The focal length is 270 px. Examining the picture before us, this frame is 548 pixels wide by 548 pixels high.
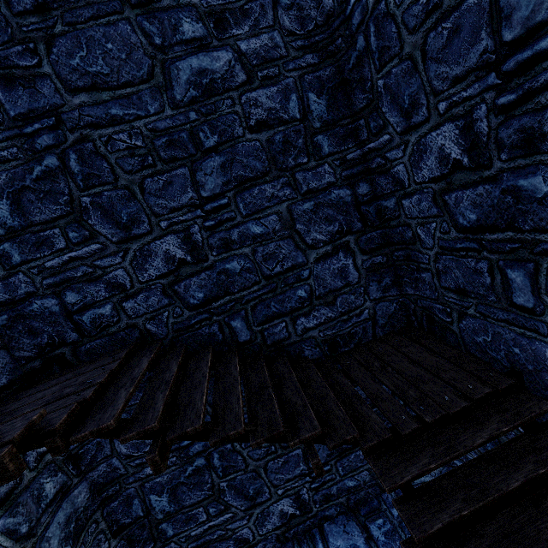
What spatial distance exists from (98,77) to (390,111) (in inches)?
151

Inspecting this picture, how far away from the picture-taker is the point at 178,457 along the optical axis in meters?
4.56

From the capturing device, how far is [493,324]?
3.23 meters

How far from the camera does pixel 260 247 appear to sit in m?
4.29

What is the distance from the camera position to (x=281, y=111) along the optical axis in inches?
160

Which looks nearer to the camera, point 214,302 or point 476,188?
point 476,188

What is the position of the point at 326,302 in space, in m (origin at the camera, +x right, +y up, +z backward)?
(0.89, -0.48, -4.61)

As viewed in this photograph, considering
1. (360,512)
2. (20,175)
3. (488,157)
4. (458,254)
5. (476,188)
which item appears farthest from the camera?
(360,512)

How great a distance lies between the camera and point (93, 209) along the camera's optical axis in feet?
12.6

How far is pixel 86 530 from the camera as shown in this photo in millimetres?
4008

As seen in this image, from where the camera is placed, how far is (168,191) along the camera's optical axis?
156 inches

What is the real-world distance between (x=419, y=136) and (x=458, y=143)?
54 centimetres

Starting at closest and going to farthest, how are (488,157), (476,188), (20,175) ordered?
(488,157), (476,188), (20,175)

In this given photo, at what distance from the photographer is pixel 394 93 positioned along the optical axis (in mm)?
3354

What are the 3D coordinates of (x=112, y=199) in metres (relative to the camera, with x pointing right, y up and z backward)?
(-2.27, 1.04, -3.85)

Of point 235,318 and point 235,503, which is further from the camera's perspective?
point 235,503

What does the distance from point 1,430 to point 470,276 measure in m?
4.76

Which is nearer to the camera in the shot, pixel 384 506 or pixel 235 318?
pixel 235 318

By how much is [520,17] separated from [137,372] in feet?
15.3

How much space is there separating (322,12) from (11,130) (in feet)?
14.7

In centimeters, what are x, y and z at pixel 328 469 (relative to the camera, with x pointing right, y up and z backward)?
(101, -363, -509)

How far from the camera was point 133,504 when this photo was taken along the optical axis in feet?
14.9

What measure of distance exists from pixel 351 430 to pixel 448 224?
2.62 m
